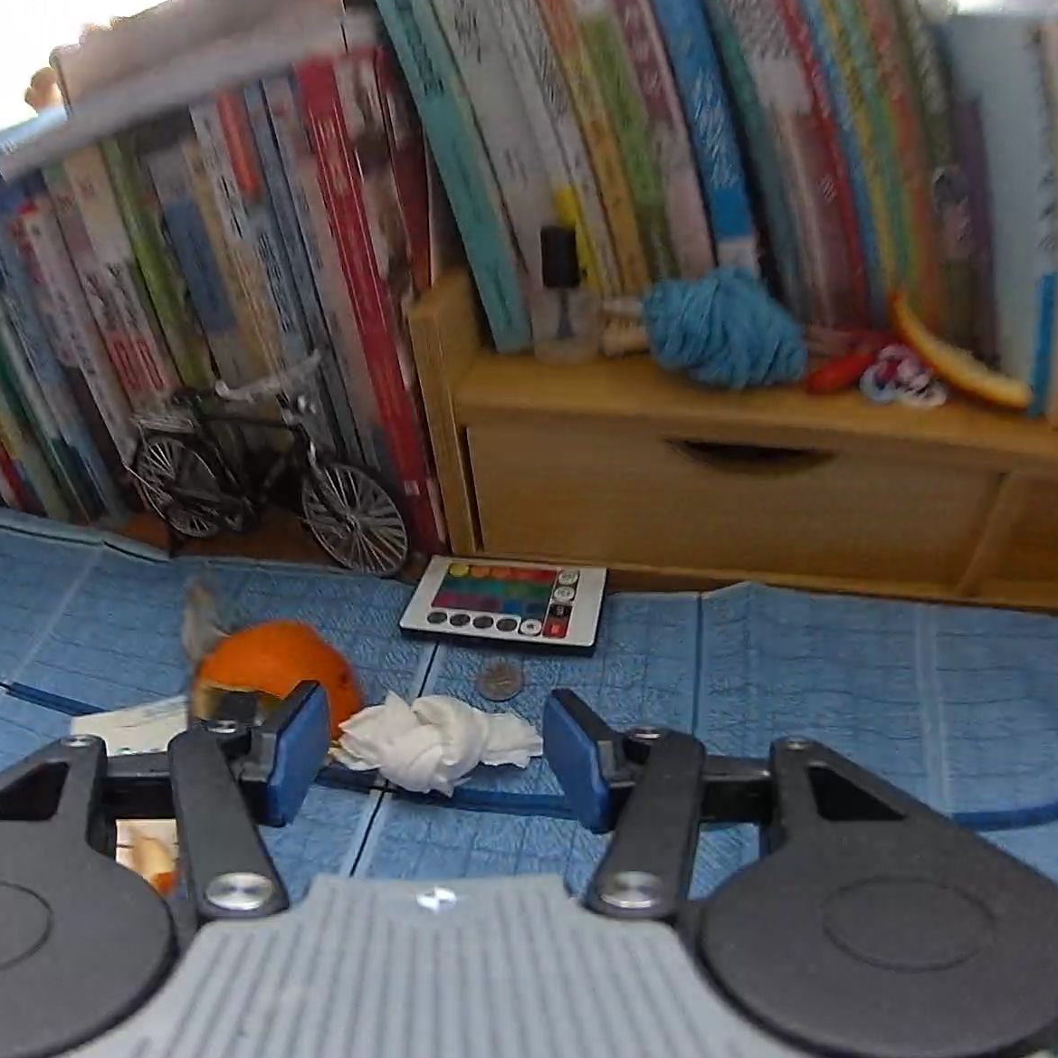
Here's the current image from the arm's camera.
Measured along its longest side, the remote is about 8.5 centimetres.
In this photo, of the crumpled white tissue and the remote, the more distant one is the remote.
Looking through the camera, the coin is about 27.2 centimetres away.
